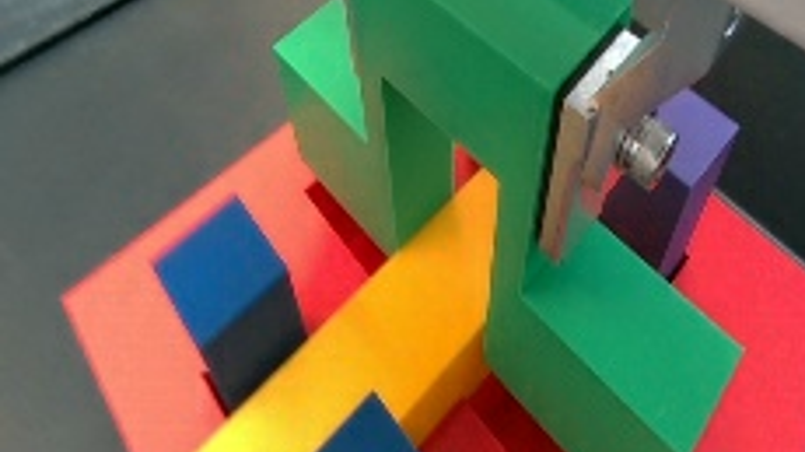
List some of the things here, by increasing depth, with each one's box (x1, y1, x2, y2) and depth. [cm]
- blue block: [154, 200, 304, 410], 16.0 cm
- purple block: [602, 91, 738, 277], 18.9 cm

